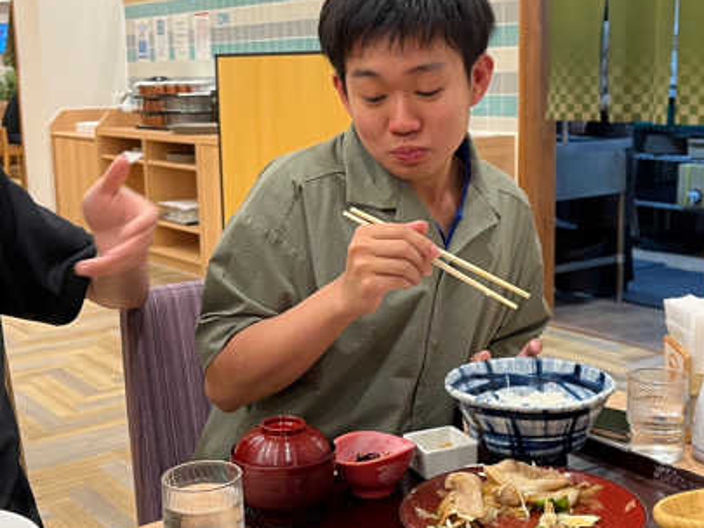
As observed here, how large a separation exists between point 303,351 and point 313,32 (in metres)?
4.97

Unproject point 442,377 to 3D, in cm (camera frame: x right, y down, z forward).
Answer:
(16, 20, 171)

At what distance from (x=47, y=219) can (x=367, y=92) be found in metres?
0.58

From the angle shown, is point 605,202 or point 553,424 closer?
point 553,424

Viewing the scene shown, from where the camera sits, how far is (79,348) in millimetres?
5254

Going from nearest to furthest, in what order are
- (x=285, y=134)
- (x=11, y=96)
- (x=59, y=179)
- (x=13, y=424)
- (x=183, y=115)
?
1. (x=13, y=424)
2. (x=285, y=134)
3. (x=183, y=115)
4. (x=59, y=179)
5. (x=11, y=96)

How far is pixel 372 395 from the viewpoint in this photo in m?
1.65

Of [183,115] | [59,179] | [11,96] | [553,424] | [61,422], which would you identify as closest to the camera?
[553,424]

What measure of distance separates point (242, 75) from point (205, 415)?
4.12 meters

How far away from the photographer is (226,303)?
1.62 m

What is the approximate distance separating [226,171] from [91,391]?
6.38ft

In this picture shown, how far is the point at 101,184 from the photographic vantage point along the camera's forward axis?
1508mm

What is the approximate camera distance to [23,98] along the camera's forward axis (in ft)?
28.9

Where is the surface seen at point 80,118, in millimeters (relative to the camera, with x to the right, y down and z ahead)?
(-2312, -1243, 8515)

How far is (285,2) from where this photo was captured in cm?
647

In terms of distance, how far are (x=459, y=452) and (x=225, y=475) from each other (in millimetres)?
365

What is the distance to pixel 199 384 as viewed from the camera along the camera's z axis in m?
1.84

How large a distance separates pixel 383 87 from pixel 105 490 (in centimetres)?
223

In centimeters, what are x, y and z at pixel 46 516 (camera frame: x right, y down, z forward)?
(-97, 80, 318)

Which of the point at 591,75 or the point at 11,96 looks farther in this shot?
the point at 11,96

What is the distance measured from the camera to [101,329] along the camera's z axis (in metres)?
5.69

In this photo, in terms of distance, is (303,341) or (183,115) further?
(183,115)

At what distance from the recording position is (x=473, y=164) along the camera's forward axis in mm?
1854
